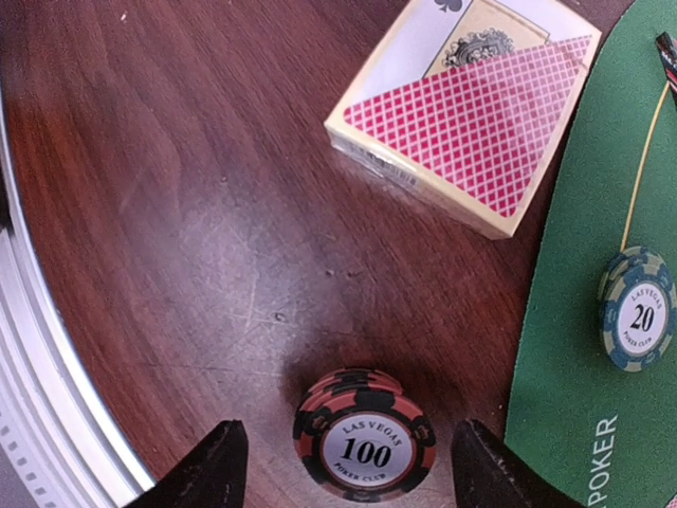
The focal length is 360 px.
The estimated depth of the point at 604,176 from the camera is 108 millimeters.
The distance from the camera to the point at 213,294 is 125 millimeters.
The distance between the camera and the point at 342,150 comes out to 118 millimeters.
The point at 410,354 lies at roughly 118 millimeters from the camera.
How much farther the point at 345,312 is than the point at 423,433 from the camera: 30 millimeters.
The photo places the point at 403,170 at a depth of 101 millimeters.
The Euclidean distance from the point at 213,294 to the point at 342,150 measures 69 millimeters.
